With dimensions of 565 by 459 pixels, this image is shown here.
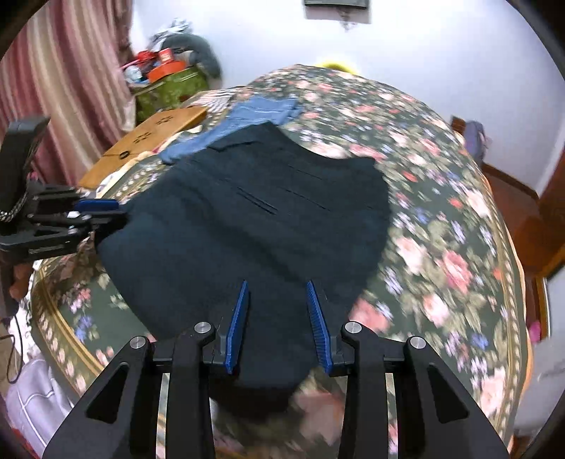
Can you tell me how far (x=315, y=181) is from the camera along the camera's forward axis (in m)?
0.220

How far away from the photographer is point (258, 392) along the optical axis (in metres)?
0.095

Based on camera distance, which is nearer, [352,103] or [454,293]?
[454,293]

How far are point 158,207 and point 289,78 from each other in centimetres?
66.1

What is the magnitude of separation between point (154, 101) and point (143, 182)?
54.45 inches

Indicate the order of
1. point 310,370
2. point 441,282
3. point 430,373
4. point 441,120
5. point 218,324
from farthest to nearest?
point 441,120 > point 441,282 > point 310,370 > point 218,324 > point 430,373

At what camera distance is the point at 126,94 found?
1130 mm

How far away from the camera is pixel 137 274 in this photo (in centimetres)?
13.4

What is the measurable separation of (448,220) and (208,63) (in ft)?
5.815

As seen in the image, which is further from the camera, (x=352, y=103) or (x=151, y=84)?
(x=151, y=84)

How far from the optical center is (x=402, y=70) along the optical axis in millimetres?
927

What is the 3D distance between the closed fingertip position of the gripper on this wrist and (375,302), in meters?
0.091

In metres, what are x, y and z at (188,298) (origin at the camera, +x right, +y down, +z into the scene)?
(-0.056, 0.041, 0.128)

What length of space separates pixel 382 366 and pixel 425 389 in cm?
1.7

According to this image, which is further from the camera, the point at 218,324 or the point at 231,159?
the point at 231,159

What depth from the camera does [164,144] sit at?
1.515ft

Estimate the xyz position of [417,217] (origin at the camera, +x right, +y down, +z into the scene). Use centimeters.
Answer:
(18.8, -2.3, 24.7)

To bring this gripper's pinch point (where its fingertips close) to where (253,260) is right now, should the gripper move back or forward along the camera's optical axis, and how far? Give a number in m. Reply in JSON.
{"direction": "forward", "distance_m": 0.023}

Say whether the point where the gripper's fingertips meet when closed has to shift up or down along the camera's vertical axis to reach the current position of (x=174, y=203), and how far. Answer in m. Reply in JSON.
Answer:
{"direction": "up", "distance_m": 0.064}

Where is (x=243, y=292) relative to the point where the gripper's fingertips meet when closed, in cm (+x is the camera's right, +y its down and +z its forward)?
(-1.6, -1.0, -3.4)

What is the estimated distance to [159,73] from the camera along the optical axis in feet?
3.334

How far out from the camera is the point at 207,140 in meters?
0.435

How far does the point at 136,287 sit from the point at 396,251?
24.8 cm

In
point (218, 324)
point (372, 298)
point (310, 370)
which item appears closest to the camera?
point (218, 324)

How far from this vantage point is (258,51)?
1150 mm

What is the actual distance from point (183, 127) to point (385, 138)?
640 millimetres

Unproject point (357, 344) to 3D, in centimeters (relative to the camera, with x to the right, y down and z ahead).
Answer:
(2.8, 3.8, 6.4)
